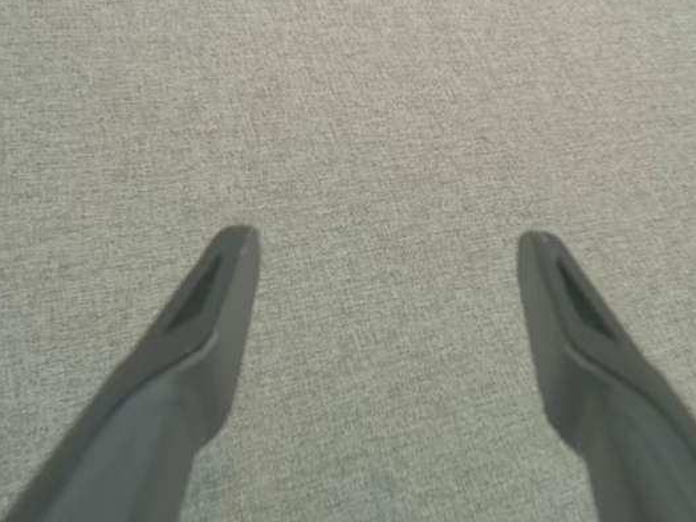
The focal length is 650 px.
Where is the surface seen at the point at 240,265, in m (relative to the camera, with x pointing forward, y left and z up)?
(0.096, 0.016, -0.001)

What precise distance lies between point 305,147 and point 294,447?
0.100m

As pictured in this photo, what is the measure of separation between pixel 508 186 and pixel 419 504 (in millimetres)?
115

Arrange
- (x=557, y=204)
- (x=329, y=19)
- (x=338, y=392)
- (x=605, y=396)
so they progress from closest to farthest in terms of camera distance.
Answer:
(x=605, y=396) < (x=338, y=392) < (x=557, y=204) < (x=329, y=19)

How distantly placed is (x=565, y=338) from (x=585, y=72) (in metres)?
0.228

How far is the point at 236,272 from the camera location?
0.094 meters

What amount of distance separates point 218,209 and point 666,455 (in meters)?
0.158

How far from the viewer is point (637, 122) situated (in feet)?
0.873

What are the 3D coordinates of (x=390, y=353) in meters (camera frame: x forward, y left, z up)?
(0.194, -0.013, -0.027)

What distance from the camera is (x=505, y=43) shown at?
0.898ft

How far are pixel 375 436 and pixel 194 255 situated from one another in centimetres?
7.4

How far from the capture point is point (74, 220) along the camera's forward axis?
0.191 metres

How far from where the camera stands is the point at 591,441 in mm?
78

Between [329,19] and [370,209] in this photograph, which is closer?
[370,209]

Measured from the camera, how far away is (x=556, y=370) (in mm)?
84

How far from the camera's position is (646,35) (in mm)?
302

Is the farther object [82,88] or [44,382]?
[82,88]

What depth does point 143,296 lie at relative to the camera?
185 millimetres

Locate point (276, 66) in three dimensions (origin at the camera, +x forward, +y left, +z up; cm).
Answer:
(23.7, 2.6, 7.3)

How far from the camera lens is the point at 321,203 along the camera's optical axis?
0.697ft

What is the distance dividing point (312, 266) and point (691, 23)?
25.6cm

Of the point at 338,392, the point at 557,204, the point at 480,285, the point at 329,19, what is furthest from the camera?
the point at 329,19
